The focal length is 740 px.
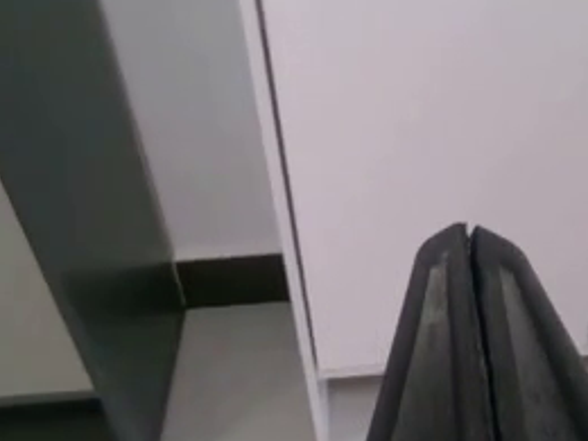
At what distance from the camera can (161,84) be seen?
0.61 m

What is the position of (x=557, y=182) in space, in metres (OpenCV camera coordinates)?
(0.149, -0.022, 0.403)

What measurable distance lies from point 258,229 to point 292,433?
7.46 inches

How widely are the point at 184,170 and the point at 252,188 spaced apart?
0.192 ft

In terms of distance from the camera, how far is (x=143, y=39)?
59.2 centimetres

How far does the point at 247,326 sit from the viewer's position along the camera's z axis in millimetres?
706

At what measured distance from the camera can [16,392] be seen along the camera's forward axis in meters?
0.51

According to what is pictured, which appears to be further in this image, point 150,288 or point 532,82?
point 150,288

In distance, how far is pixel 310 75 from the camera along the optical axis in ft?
1.22

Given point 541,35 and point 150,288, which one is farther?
point 150,288

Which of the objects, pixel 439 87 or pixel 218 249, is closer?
pixel 439 87

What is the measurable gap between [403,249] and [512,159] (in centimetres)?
8.4

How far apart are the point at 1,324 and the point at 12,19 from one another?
178mm

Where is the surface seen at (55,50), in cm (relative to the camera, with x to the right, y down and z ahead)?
(-14.2, -10.2, 48.8)

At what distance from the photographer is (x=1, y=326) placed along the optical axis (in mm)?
476

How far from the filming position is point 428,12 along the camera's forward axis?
351 millimetres

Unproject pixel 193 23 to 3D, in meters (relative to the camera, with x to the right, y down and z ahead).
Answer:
(-0.072, -0.146, 0.584)

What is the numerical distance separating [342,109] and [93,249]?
0.22m

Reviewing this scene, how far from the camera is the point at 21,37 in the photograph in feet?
1.46

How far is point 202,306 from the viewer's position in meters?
0.73

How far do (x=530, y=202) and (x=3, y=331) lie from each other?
0.33 metres
